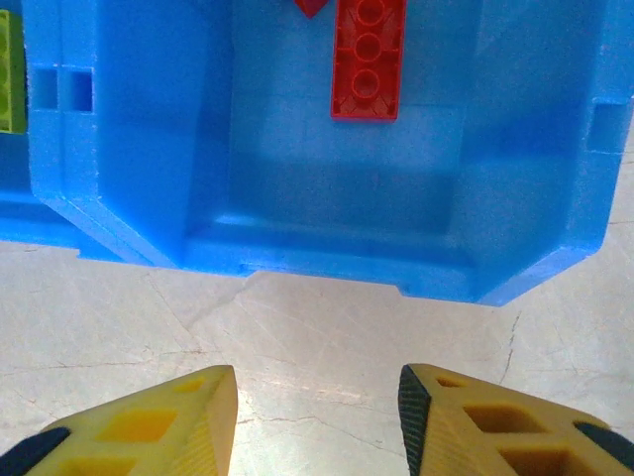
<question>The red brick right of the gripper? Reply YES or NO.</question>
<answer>YES</answer>
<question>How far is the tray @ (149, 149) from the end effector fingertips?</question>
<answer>My estimate: 0.101 m.</answer>
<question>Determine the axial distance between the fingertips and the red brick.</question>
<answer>Still 0.133 m.</answer>
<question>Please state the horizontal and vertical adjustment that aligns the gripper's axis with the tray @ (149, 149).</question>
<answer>You'd move 0.060 m to the left and 0.040 m up.</answer>
